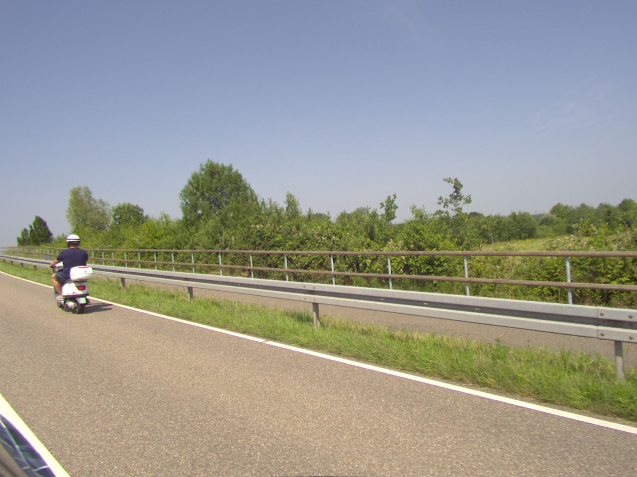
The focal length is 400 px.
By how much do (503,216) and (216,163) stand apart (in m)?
15.6

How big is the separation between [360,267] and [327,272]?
118 cm

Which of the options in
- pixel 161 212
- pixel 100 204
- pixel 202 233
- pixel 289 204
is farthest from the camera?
pixel 100 204

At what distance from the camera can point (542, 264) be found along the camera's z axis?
868 cm

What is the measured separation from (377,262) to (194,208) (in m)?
12.6

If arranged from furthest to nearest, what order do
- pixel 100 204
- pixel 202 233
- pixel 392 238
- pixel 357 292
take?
pixel 100 204 > pixel 202 233 > pixel 392 238 > pixel 357 292

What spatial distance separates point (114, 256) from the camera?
83.7 feet

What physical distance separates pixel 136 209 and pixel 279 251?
24765 mm

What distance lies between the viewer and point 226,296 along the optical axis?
11.9 metres

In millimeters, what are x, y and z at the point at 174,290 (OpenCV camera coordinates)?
(-4232, 1504, 11775)

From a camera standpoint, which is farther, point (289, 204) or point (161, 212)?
point (161, 212)

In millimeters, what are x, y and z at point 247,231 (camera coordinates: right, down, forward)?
(-2755, -247, 15383)

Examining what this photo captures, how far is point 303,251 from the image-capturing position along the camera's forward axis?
39.4 feet

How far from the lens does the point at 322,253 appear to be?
11443 millimetres

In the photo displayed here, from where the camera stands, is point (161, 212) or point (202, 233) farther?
point (161, 212)

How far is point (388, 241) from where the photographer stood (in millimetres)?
12806

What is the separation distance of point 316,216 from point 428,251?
763 centimetres

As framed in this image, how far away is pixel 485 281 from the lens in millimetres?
8255

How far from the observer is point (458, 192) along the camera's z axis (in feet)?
39.5

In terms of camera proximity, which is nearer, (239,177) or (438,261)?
(438,261)

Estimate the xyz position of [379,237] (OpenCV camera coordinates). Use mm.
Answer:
(1872, -16, 12143)

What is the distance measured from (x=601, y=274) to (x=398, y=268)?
4480 millimetres

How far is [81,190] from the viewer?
47.5 m
